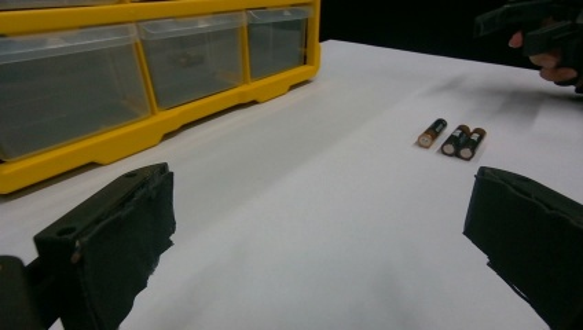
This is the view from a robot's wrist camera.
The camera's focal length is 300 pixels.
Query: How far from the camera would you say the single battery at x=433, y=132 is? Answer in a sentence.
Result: The estimated depth of the single battery at x=433, y=132 from the camera is 0.292 m.
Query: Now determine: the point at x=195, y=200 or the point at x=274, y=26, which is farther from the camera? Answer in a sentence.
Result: In this photo, of the point at x=195, y=200 and the point at x=274, y=26, the more distant one is the point at x=274, y=26.
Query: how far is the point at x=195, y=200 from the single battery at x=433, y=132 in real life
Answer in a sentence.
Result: The estimated distance from the point at x=195, y=200 to the single battery at x=433, y=132 is 0.229 m.
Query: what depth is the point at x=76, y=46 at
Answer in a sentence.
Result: In camera coordinates, the point at x=76, y=46 has a depth of 0.212 m.
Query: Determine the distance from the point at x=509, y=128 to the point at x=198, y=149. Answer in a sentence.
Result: From the point at x=509, y=128 to the point at x=198, y=149 it is 0.331 m.
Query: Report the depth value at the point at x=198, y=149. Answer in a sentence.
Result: The point at x=198, y=149 appears at a camera distance of 0.280 m.
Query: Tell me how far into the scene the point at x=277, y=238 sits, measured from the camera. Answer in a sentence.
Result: The point at x=277, y=238 is at a depth of 0.189 m.
